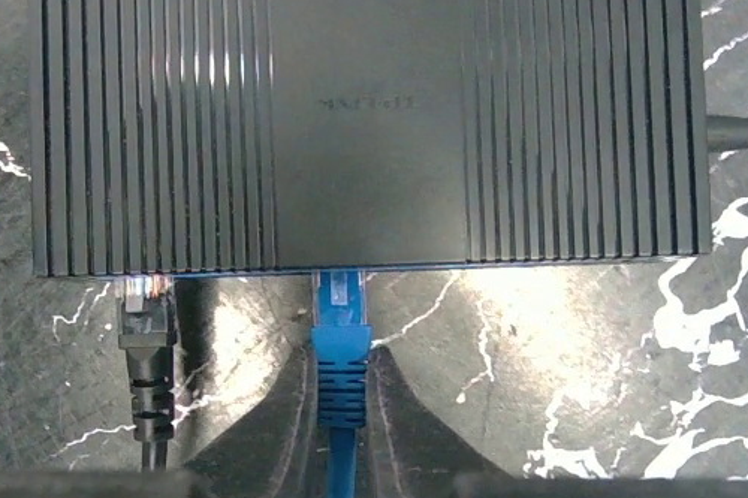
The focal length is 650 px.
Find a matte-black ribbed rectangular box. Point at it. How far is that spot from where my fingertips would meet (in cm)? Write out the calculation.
Where the fingertips would meet: at (344, 359), depth ≈ 14.9 cm
Matte-black ribbed rectangular box: at (428, 108), depth ≈ 12.0 cm
Ahead = object depth - fingertip depth = 12.0 - 14.9 = -2.9 cm
Right of the fingertips ≈ 1.6 cm
Down from the fingertips ≈ -5.0 cm
Total distance = √(ahead² + right² + down²) = √((-2.9)² + 1.6² + (-5.0)²) = 6.0 cm
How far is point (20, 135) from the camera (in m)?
0.163
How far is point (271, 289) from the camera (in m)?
0.168
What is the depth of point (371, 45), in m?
0.120
